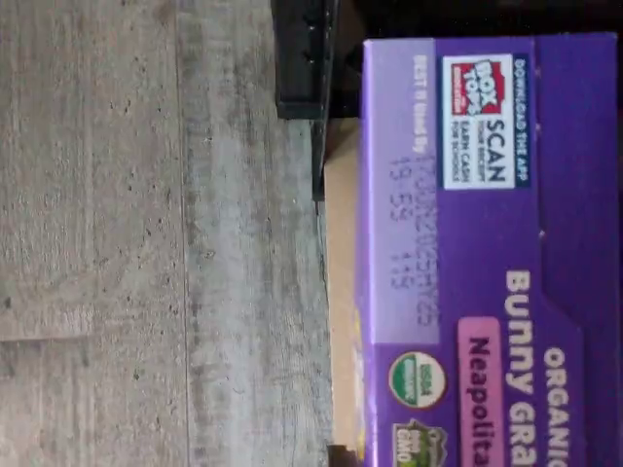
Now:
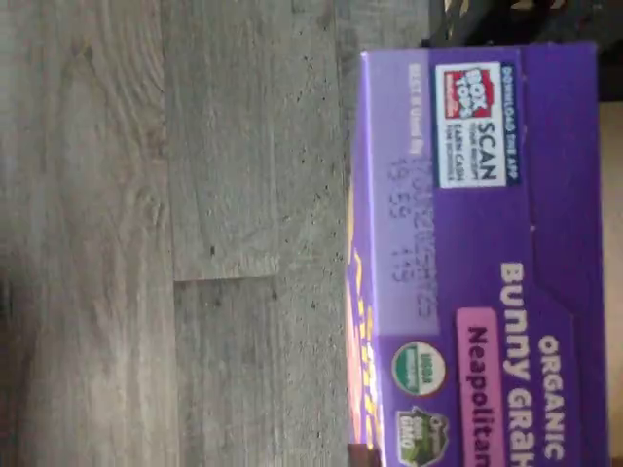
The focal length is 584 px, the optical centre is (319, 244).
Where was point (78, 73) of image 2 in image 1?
out of view
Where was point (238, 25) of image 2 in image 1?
[54, 21]
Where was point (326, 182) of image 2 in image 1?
[160, 214]
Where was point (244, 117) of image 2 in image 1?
[56, 132]
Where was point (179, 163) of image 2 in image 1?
out of view
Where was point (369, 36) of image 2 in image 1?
[218, 31]
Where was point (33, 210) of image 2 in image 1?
out of view
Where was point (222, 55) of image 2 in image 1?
[32, 57]
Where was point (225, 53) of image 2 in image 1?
[35, 55]
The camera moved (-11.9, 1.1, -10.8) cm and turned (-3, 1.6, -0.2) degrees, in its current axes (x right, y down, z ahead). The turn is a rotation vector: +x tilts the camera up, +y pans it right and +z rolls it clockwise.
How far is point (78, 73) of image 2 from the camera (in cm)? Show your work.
In image 1: out of view, so can't triangulate
Estimated depth ≈ 47.7 cm
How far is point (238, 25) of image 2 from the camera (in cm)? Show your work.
In image 1: (54, 21)
Lens distortion: small
Corrected for the turn = (54, 21) rotated by (3, -1.6, 0.2) degrees = (29, -19)
Disparity in x = 29 − 238 = -209 px
Pixels from centre = 29 − 319 = -290 px
Depth = (focal length × move right − pixels from centre × move ahead) ÷ disparity = (584 × (-11.9) − (-290) × (-10.8)) ÷ (-209) = (-6949.6 − 3132) ÷ (-209) = -10081.6 ÷ (-209) = 48.2 cm
